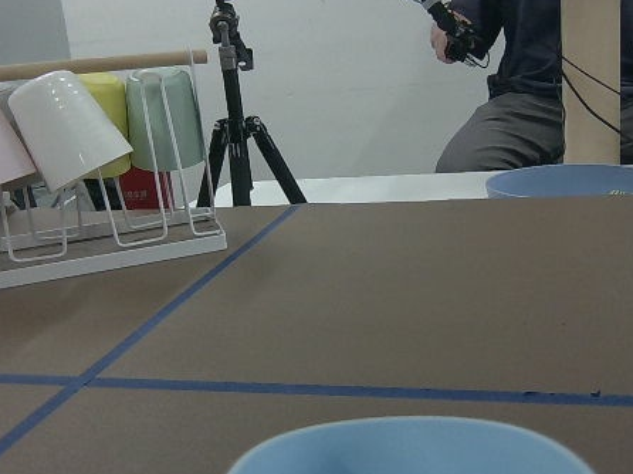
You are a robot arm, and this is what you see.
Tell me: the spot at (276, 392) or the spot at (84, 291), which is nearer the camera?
The spot at (276, 392).

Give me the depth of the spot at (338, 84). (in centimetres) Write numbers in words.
Two hundred fifty-seven centimetres.

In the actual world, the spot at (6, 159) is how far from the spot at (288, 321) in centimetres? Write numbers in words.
Twenty-seven centimetres.

